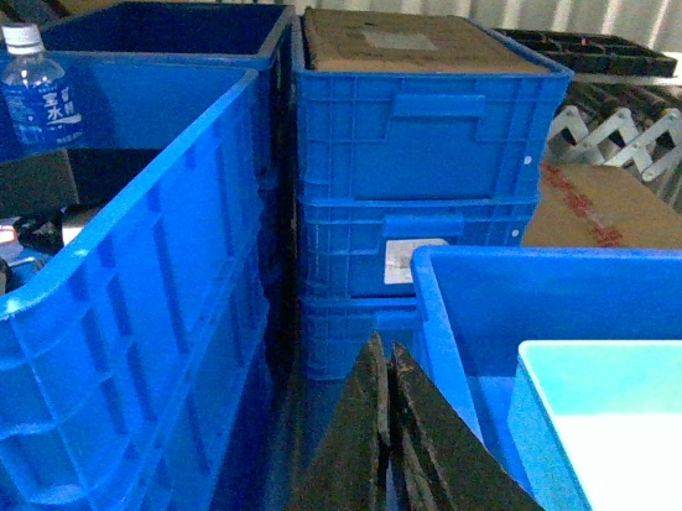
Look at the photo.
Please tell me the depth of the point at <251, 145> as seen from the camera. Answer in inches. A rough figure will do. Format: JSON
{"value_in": 22}

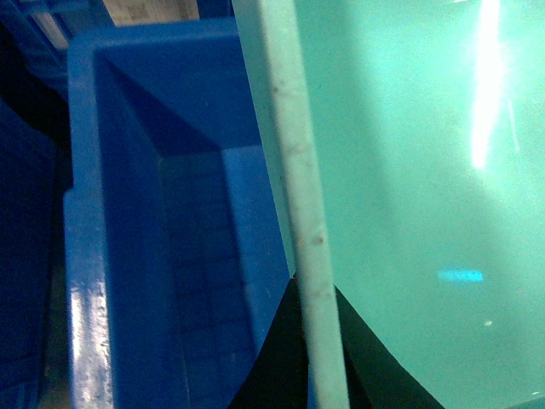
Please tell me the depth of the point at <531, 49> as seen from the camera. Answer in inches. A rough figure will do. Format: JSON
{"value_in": 7}

